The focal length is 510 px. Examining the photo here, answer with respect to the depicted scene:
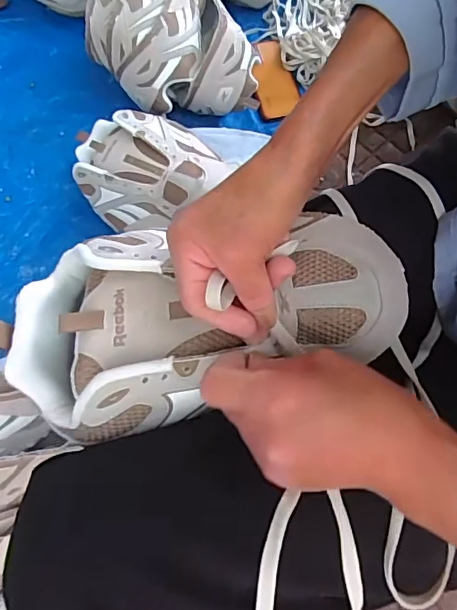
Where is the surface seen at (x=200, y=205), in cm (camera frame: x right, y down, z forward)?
(-1.3, -5.6, 27.0)

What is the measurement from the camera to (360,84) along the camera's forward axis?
263 millimetres

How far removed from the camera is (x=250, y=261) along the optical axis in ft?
0.880

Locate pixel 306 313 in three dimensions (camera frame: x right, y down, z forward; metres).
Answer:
(0.051, 0.001, 0.318)

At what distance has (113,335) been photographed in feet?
1.032

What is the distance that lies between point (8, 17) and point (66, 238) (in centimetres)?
45.5

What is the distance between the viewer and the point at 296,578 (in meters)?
0.292

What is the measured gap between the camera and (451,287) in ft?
1.184

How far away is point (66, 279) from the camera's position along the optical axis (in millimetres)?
363

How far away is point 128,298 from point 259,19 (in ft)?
2.465

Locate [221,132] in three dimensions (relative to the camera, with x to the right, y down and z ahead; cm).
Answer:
(-0.8, -26.5, 73.1)

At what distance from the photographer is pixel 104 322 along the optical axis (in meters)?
0.317

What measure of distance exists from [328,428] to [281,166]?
0.131m

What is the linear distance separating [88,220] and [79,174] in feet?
0.317

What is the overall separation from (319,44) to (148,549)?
2.475ft

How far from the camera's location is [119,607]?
0.275 m

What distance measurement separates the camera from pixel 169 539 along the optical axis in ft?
0.906
